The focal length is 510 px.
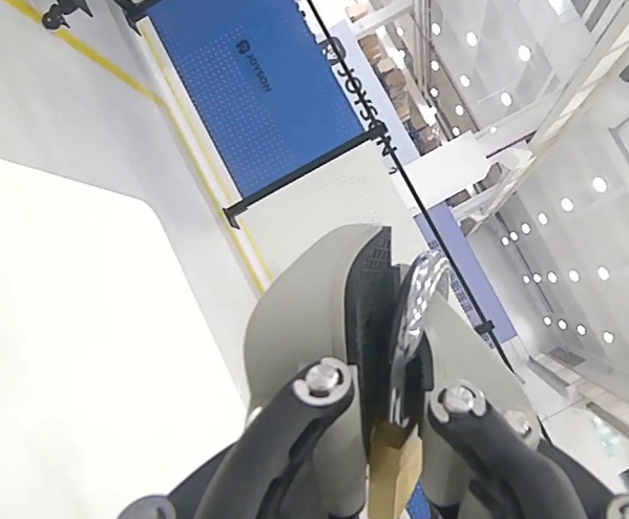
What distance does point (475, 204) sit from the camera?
6.329 m

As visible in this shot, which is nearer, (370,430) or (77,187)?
(370,430)

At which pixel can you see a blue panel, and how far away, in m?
(256, 79), 3.170 m

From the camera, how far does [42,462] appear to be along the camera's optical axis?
0.345 meters

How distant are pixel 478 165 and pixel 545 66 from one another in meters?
1.231

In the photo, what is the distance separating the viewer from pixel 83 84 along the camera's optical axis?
91.21 inches

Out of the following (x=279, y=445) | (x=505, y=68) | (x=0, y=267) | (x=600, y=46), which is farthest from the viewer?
(x=505, y=68)

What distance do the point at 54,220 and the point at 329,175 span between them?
2.688 metres

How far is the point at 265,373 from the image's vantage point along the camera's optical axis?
0.335 feet

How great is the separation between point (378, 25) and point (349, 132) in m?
3.817

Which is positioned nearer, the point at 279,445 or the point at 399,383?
the point at 279,445

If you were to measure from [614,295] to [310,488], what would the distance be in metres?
6.818

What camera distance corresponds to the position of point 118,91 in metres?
2.635

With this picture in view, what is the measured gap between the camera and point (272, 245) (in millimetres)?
3219

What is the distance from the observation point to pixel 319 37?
3.357m

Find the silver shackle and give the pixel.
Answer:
[415,324]

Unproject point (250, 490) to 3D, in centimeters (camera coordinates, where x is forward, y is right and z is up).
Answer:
(7.5, -1.0, -3.4)

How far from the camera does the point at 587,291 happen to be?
6.223 meters

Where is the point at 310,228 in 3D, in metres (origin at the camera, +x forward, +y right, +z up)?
(3.145, -0.021, 0.189)
